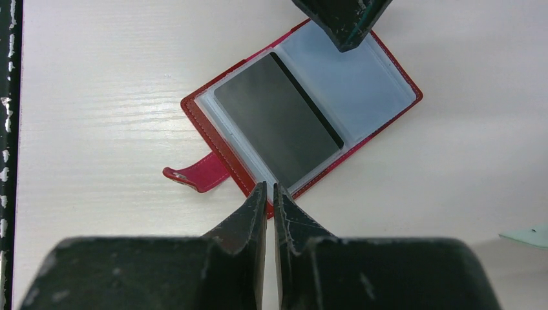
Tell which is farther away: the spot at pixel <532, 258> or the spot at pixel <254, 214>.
the spot at pixel <532, 258>

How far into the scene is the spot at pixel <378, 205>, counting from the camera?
20.7 centimetres

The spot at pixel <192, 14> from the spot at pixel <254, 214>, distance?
18.0 centimetres

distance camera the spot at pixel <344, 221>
20.3 centimetres

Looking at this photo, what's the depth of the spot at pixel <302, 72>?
21.3 centimetres

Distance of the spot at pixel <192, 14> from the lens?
21.2 centimetres

